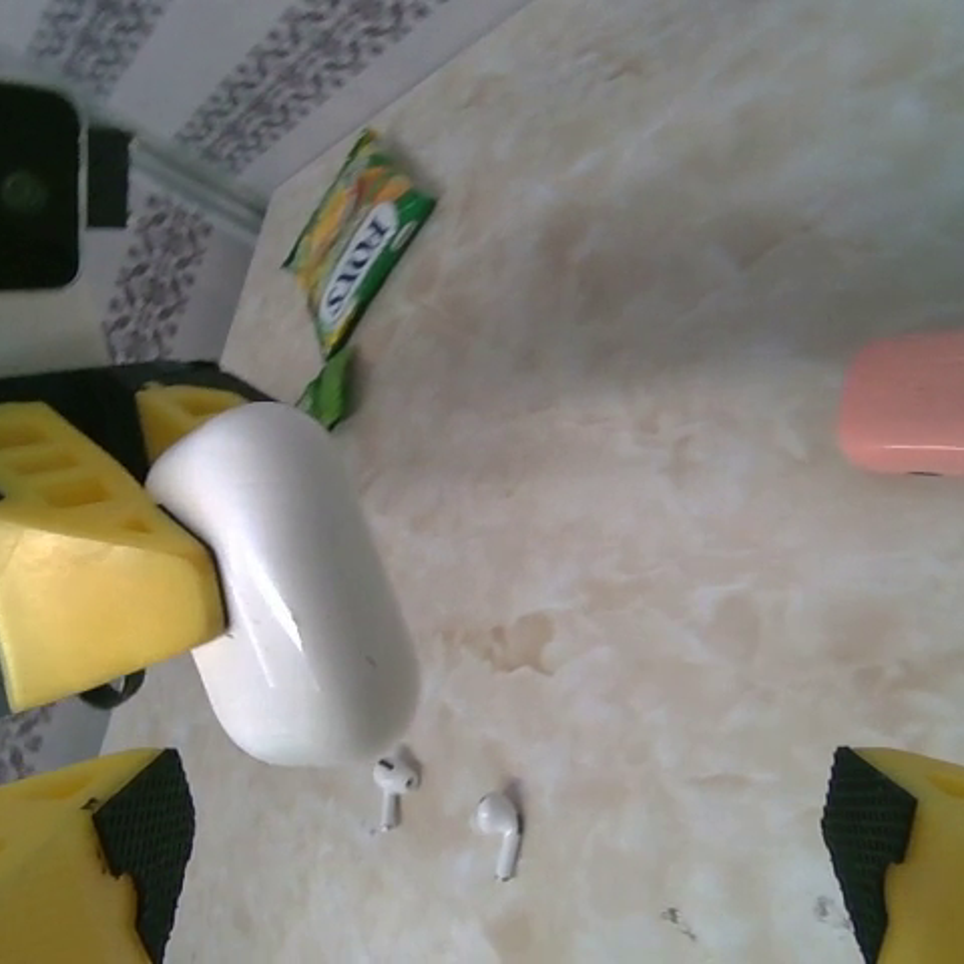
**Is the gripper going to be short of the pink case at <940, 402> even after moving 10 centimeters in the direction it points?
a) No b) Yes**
b

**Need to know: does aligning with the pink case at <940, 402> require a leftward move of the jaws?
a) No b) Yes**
a

